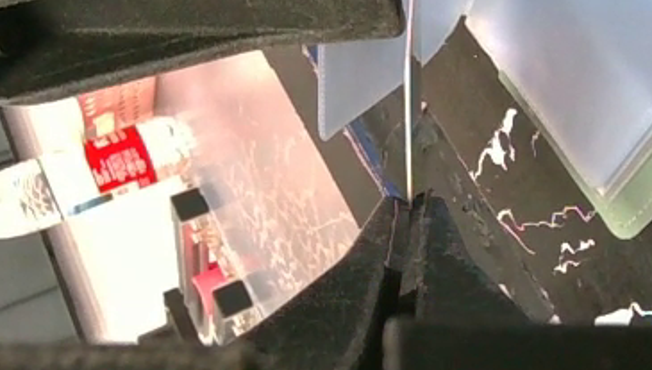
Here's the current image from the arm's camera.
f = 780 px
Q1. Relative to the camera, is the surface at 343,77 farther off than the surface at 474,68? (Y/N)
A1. N.

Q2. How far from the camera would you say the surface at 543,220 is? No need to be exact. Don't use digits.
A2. Twenty-three centimetres.

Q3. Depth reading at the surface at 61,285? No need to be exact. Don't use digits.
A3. Two hundred thirty-two centimetres.

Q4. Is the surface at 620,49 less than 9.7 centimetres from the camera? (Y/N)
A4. N.

